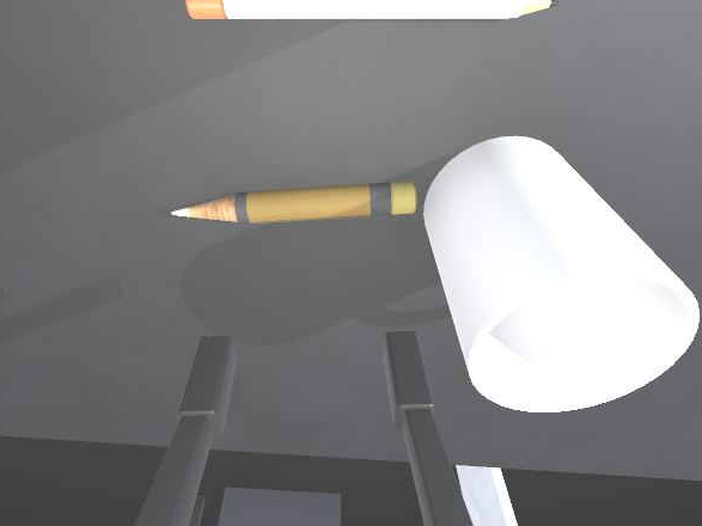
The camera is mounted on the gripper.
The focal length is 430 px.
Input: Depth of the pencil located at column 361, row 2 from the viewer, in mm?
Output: 160mm.
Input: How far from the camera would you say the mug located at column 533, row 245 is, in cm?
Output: 14.3cm.
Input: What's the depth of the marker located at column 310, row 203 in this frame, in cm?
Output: 20.6cm.
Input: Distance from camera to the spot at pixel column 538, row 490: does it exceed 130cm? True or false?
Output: True.
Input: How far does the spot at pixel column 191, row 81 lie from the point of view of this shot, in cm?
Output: 18.4cm.
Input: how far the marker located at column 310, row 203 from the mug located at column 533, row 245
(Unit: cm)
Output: 10.5cm.
